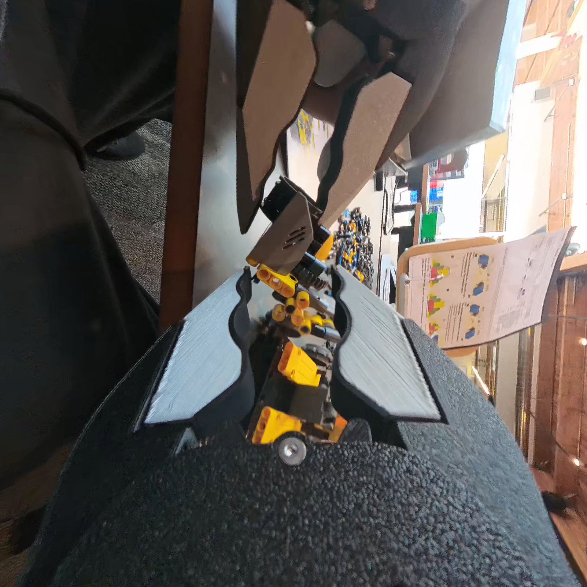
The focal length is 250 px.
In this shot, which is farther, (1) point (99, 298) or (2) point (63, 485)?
(1) point (99, 298)

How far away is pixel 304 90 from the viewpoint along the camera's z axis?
11.5 centimetres

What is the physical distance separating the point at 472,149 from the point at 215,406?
6.420m

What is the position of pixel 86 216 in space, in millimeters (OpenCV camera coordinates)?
(-149, -55, 177)

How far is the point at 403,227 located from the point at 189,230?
2069 millimetres

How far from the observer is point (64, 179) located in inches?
6.40

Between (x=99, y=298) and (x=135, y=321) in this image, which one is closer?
(x=99, y=298)

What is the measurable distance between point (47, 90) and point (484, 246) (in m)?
0.716

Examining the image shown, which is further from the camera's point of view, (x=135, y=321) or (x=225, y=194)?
(x=135, y=321)

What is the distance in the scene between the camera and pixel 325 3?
0.101 metres

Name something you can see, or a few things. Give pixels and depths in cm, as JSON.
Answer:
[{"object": "smooth grey vented panel", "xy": [286, 235], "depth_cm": 12.8}, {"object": "printed sheet", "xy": [476, 292], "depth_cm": 61.1}]

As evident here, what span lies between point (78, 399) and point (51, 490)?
2.70 inches

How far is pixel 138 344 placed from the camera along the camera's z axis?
0.215 meters

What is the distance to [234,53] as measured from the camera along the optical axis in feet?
0.544

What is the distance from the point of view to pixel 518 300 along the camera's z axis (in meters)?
0.651

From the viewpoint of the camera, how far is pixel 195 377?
0.234 feet

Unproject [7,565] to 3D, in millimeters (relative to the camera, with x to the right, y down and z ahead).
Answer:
(-385, 367, 332)

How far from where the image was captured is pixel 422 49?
114 mm
